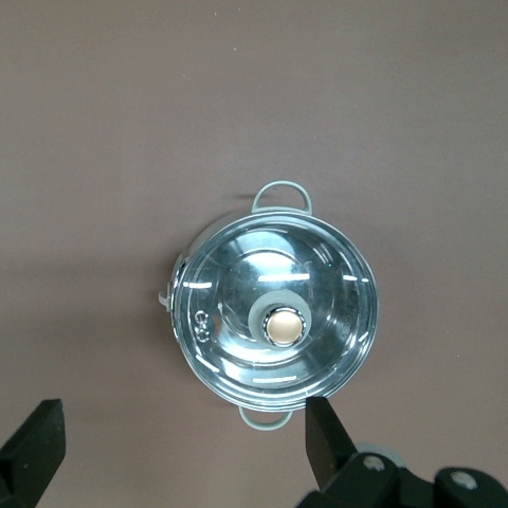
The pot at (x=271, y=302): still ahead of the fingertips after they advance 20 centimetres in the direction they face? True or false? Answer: true
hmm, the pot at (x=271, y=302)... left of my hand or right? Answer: right
